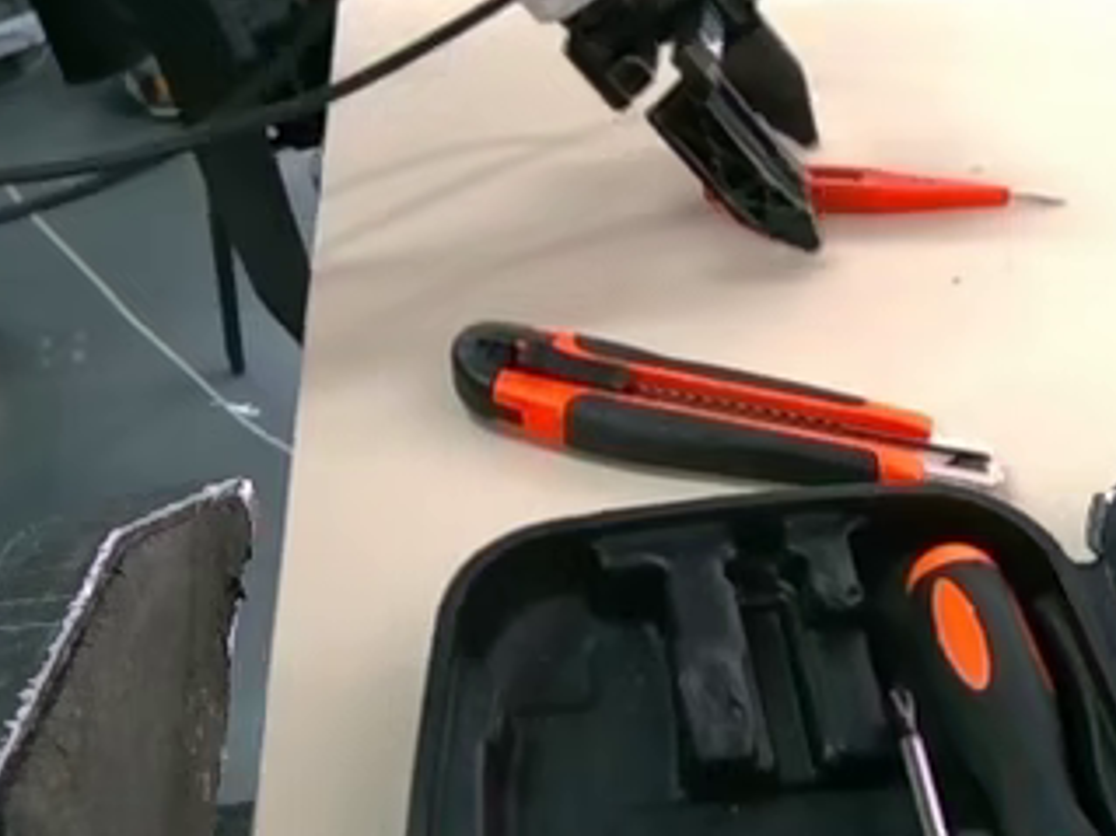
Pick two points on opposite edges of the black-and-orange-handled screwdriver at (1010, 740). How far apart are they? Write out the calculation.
Actual span ≈ 2.4 cm
Opposite edges: (943, 761), (1061, 725)
Apparent span = √((1061 − 943)² + (761 − 725)²) = 123 px
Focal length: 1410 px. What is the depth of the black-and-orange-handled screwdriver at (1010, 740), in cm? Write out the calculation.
Distance = focal length × actual span / apparent span = 1410 × 2.4 / 123 = 27.5 cm
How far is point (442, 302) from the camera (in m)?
0.443
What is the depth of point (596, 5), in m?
0.427
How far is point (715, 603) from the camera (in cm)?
30.5
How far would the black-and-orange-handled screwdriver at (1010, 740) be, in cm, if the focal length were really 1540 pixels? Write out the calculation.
Distance = focal length × actual span / apparent span = 1540 × 2.4 / 123 = 30.0 cm
